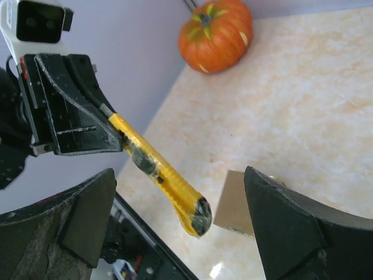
Of the spot at (132, 171) and the knife at pixel (157, 172), the lower depth value goes to the knife at pixel (157, 172).
The distance from the camera to the spot at (52, 84) comes out to 22.1 centimeters.
The estimated depth of the spot at (153, 254) from the camera is 55.2 centimeters.
Of the spot at (59, 156) and the spot at (280, 227), the one in front from the camera's view is the spot at (280, 227).
The depth of the spot at (132, 138) is 19.4 centimeters.
